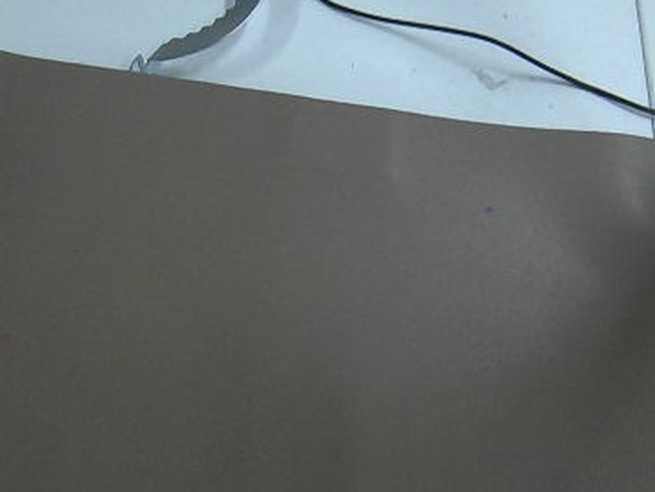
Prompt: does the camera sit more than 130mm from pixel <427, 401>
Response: Yes

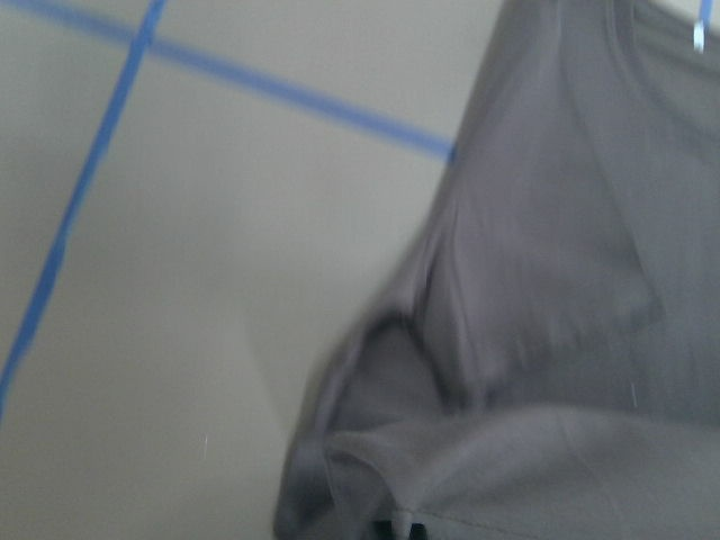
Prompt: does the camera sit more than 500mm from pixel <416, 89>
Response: No

